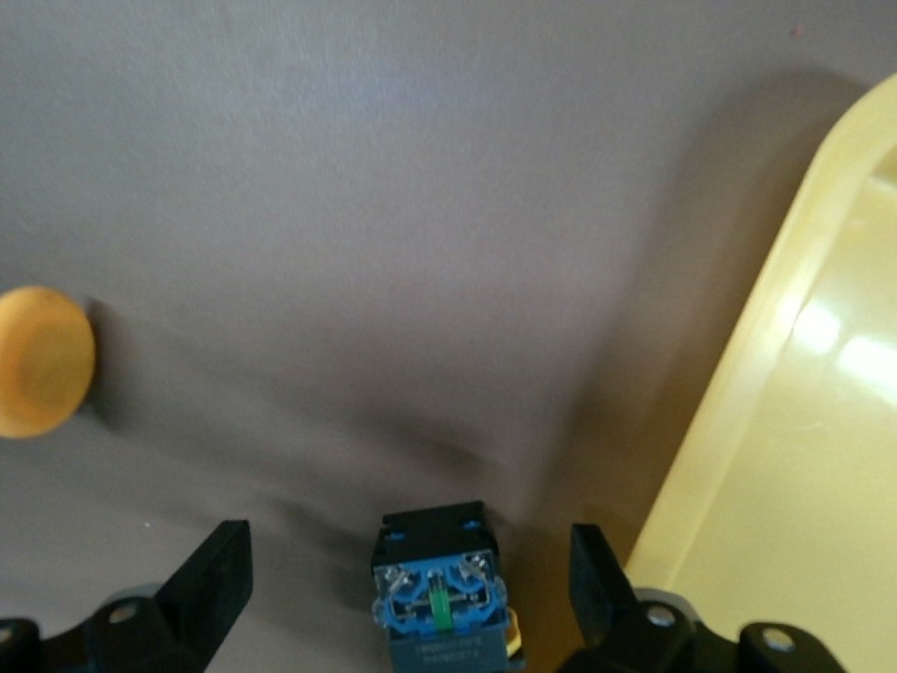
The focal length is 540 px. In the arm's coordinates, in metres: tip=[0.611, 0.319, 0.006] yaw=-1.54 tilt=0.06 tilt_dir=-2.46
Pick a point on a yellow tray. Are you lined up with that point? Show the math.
Yellow tray: at (771, 525)
Where the gripper would land: (416, 536)
Gap right in the picture ≈ 0.119 m
Gap up in the picture ≈ -0.008 m (as if seen from straight overhead; perspective puts the point's pixel above the landing spot)
Picture right, in the arm's axes = (cos(yaw), sin(yaw)) = (cos(-1.54), sin(-1.54)) = (0.031, -1.000)
Picture up, in the arm's axes = (-sin(yaw), cos(yaw)) = (1.000, 0.031)
Move = gap right * picture right + gap up * picture up = 0.119 * (0.031, -1.000) + (-0.008) * (1.000, 0.031) = (-0.004, -0.119) m
New position = tip + move = (0.611, 0.319) + (-0.004, -0.119) = (0.607, 0.200) m
Length of the move = sqrt((-0.004)^2 + (-0.119)^2) = 0.119 m
Lined up (within 0.02 m)? 0.119 >= 0.02, so no
